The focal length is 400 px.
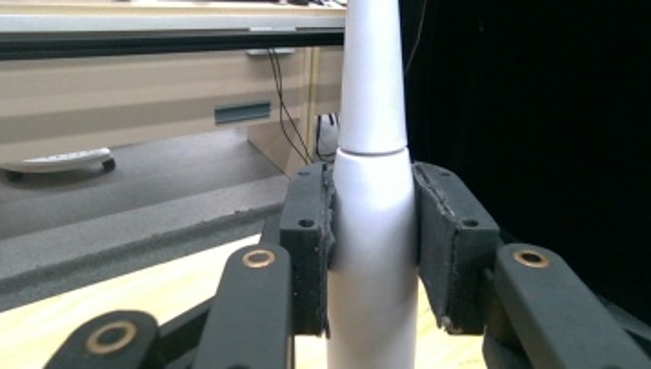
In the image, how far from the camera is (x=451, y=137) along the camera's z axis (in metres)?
1.416

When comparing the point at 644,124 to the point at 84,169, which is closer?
the point at 644,124

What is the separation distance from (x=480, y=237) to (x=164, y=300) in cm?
34.9

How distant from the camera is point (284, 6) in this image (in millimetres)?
1267

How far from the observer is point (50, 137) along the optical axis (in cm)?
109.6

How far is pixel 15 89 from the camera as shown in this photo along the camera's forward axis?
39.43 inches

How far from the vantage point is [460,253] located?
0.245 feet

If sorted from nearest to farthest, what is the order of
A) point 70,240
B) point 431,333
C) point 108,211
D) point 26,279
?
point 431,333 < point 26,279 < point 70,240 < point 108,211

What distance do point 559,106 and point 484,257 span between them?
114.4 centimetres

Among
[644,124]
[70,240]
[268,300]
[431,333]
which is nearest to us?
[268,300]

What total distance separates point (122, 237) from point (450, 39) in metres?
1.239

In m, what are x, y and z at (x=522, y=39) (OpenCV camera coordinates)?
(0.551, -0.407, 1.078)

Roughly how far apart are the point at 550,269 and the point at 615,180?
1.098 meters

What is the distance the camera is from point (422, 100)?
1.336 metres

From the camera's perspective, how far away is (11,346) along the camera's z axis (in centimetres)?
31.0

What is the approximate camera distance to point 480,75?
122.7 centimetres

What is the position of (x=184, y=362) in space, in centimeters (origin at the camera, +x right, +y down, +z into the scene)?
(-2.3, 2.9, 6.4)

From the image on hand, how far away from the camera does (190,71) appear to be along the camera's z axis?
1.205 metres

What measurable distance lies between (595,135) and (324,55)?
876 millimetres

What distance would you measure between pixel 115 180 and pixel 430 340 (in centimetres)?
154.3

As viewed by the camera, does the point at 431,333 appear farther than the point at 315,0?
No

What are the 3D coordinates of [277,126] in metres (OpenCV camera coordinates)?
(-0.204, -0.249, 1.672)

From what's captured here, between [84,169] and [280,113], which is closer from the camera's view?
[280,113]
